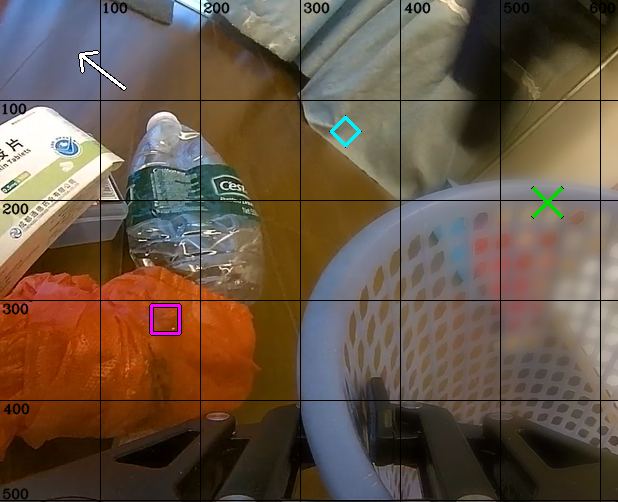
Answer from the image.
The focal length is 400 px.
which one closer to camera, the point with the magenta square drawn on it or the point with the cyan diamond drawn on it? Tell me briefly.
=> The closer one is the point with the magenta square drawn on it.
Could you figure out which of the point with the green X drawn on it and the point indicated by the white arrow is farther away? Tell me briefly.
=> The point indicated by the white arrow is more distant.
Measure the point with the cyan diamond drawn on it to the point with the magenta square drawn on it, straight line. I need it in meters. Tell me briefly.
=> 0.69 m
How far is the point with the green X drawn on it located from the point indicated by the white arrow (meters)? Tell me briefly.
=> Around 0.50 m, point to point.
